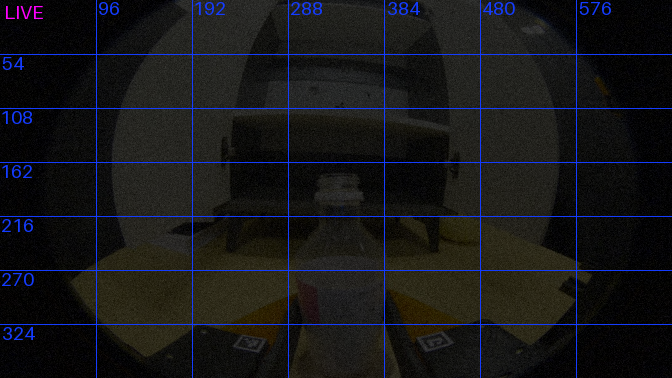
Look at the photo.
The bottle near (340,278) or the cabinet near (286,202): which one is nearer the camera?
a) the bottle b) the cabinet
a)
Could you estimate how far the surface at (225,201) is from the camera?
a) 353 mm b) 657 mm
a)
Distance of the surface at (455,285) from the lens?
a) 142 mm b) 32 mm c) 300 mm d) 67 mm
c)
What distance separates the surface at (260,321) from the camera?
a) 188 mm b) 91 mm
b)
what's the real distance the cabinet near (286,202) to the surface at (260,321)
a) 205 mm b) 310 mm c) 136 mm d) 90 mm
b)
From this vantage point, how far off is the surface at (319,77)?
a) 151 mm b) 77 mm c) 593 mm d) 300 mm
c)
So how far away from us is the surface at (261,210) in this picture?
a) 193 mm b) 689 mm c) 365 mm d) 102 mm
c)
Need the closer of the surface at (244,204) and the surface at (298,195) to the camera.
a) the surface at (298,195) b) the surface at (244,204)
b)
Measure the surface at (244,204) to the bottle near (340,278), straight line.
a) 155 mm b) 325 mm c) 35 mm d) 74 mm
b)
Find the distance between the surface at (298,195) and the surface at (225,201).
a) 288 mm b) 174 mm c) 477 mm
b)
